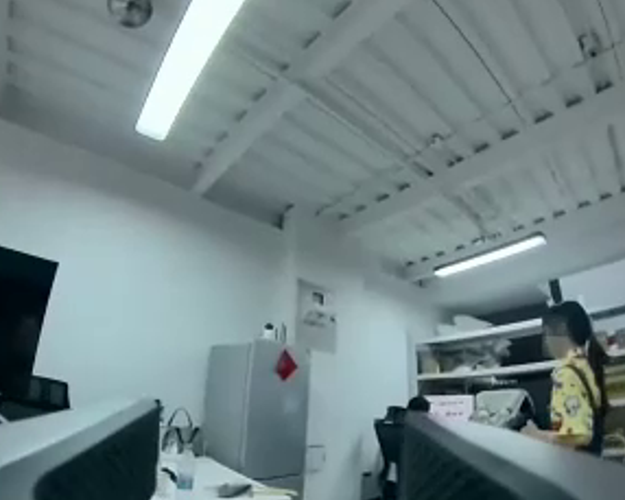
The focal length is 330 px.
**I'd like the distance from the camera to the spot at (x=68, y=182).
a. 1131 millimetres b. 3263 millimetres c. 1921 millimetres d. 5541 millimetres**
c. 1921 millimetres

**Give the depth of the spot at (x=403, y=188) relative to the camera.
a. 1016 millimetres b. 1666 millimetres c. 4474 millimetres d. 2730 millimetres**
d. 2730 millimetres

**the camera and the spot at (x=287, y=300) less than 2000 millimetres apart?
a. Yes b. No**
b. No

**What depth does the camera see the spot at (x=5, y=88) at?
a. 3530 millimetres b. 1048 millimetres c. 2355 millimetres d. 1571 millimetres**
d. 1571 millimetres

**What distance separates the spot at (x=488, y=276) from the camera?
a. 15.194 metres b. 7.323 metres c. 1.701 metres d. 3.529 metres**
d. 3.529 metres

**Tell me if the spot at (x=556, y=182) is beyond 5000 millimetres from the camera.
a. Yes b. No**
b. No

